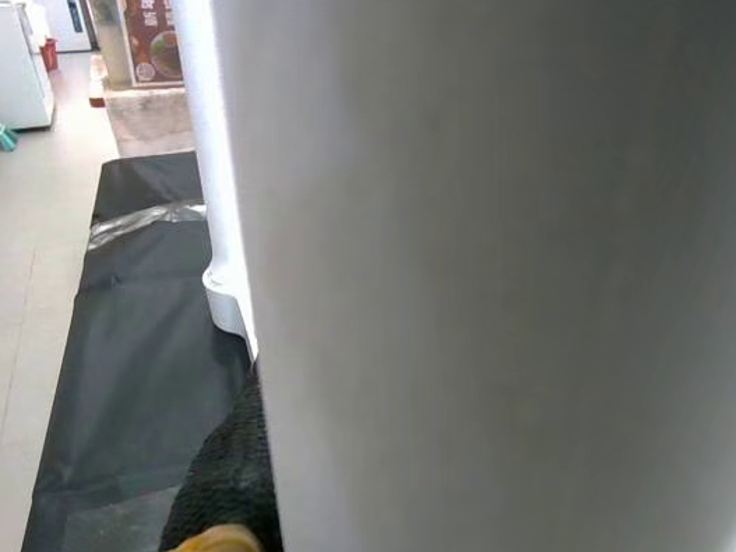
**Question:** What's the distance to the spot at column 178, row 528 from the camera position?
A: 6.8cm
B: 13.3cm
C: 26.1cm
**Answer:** A

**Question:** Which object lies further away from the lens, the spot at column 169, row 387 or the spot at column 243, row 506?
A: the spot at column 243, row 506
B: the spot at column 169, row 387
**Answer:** B

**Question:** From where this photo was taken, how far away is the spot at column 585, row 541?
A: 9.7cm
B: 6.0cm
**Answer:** B

